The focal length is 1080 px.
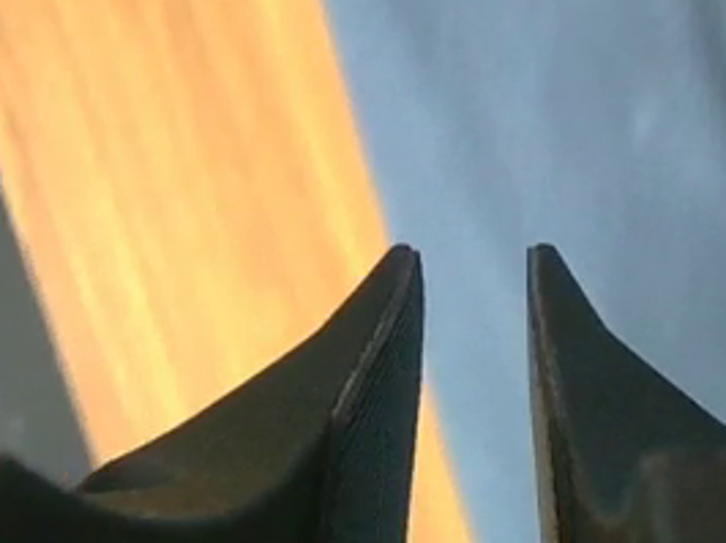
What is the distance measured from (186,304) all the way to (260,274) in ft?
0.114

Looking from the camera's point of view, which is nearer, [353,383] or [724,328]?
[353,383]

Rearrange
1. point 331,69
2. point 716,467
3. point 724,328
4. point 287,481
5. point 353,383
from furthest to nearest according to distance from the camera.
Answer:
point 331,69 → point 724,328 → point 353,383 → point 287,481 → point 716,467

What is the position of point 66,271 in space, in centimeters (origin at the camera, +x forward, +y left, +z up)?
(33.9, 8.7, 0.1)

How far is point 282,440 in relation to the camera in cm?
8.8

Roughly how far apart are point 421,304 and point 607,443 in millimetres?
51

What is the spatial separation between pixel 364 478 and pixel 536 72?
126 mm

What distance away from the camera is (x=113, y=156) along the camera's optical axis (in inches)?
12.01

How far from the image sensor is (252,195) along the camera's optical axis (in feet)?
0.883

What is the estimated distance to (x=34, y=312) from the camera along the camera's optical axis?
359 mm

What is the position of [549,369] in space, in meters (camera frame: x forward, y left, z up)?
(0.100, -0.017, -0.009)

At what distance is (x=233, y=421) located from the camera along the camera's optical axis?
9.3cm

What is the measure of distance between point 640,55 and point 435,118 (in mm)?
50

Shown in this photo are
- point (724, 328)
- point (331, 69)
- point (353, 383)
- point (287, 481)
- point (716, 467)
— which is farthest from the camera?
point (331, 69)

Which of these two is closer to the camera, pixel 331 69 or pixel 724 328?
pixel 724 328

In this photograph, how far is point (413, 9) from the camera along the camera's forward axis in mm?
214

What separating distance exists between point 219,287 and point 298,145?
5.4 centimetres

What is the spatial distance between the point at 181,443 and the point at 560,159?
12.8 centimetres

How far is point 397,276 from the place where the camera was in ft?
0.437

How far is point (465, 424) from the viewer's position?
24.2 cm

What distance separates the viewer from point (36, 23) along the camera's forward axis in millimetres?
312

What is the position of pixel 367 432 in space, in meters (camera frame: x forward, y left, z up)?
(0.091, -0.001, -0.013)
